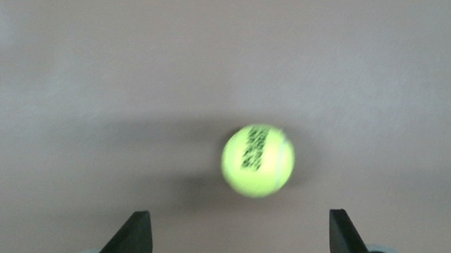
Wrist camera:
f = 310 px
For alignment with the tennis ball, what lateral step should the arm take? Tell me briefly.

About 9mm right, I think.

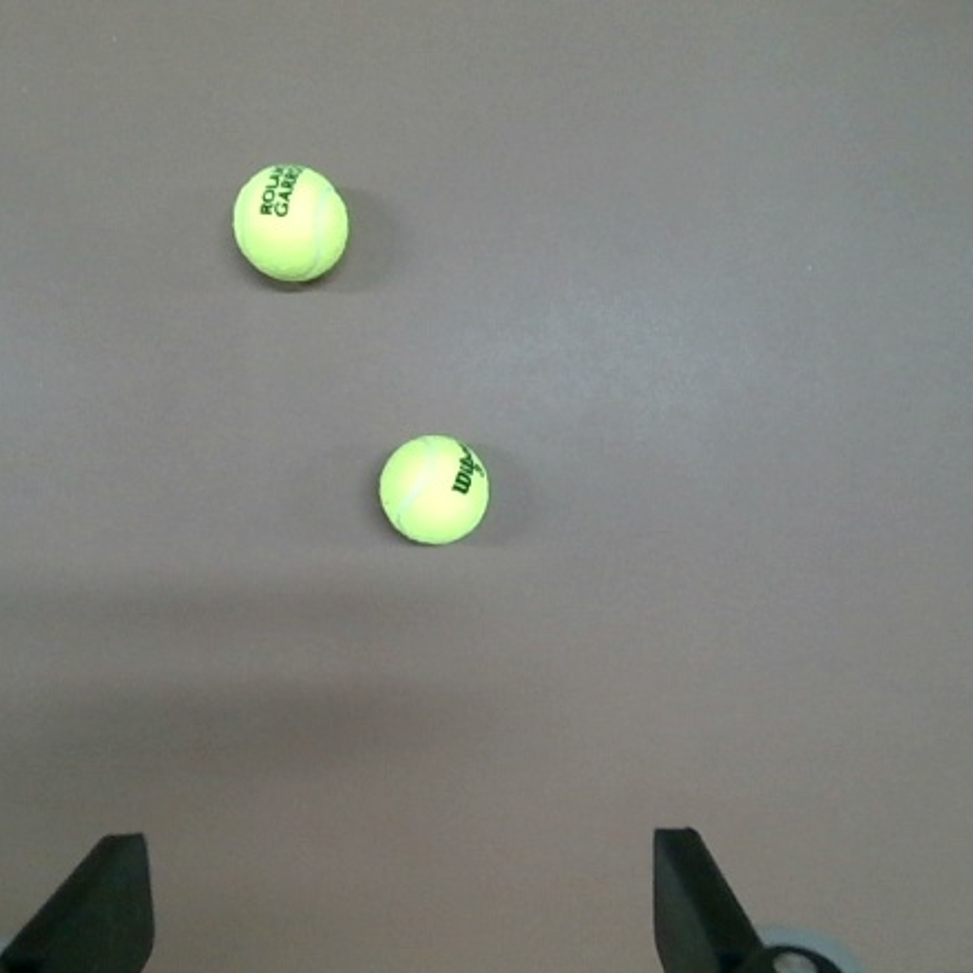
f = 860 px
For alignment with the tennis ball near (288, 211), what lateral step should the arm take? Tell me briefly.

About 84mm left, I think.

